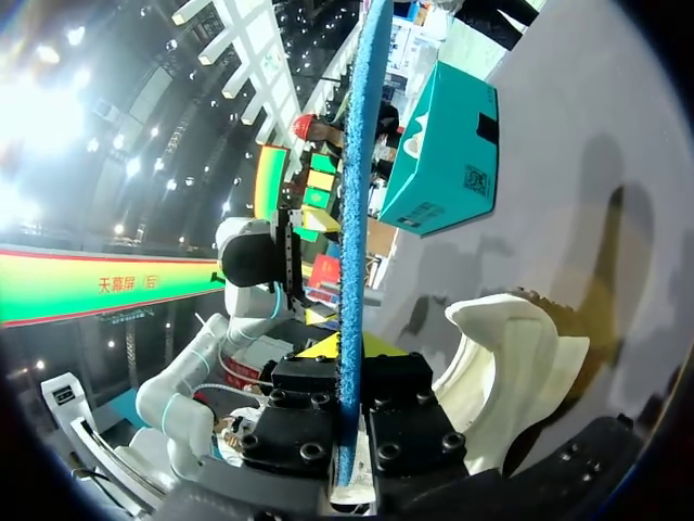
Work out whether the point at 349,355 or the point at 216,114 is the more distant one. Reply in plain English.
The point at 216,114, it's more distant.
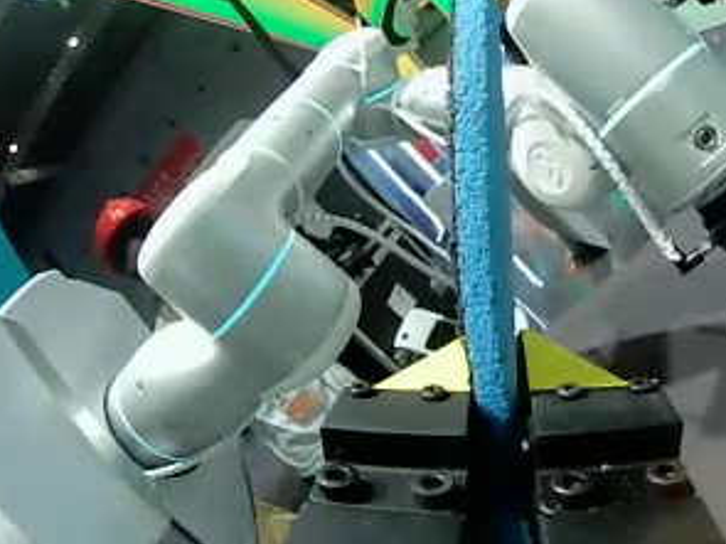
Work out whether the point at 146,65 or the point at 618,18 is the more distant one. Reply in plain English.
The point at 146,65, it's more distant.
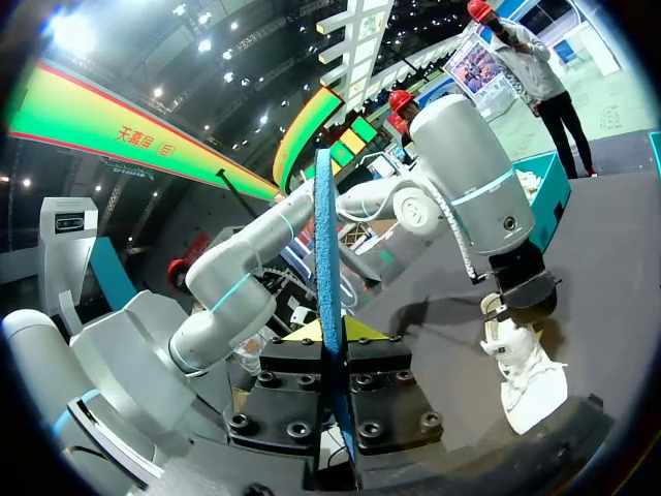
Work out whether the point at 222,94 or the point at 269,149 is the more distant one. Reply in plain English.
The point at 269,149, it's more distant.
